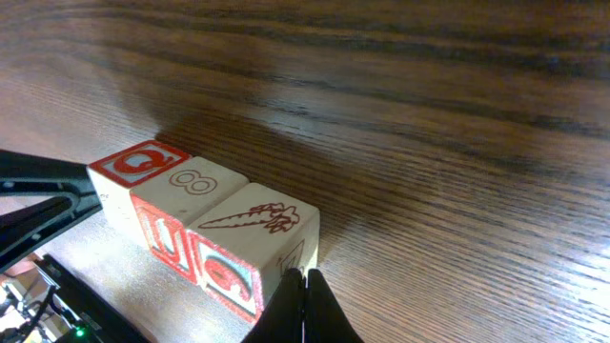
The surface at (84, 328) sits 390 mm from the camera.
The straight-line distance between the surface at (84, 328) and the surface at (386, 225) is 464 mm.
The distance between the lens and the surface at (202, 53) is 102 mm.
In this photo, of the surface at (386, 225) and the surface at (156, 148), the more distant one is the surface at (156, 148).
